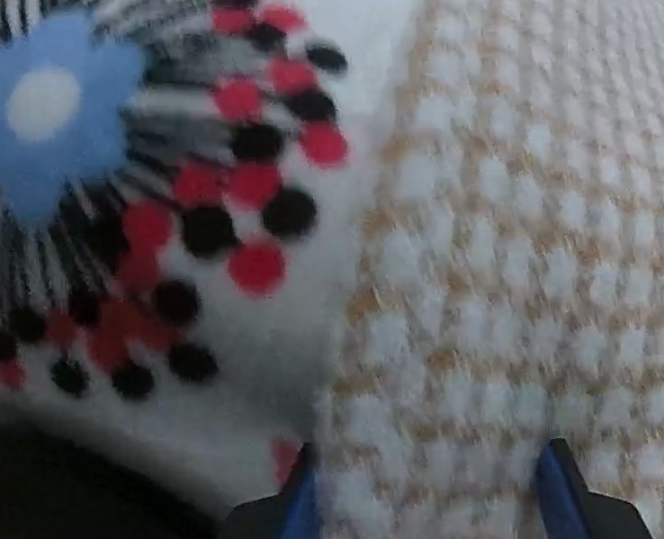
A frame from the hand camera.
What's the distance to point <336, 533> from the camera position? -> 9.1 cm
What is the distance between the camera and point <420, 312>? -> 9.8 cm
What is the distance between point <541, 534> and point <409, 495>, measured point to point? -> 3.2 cm
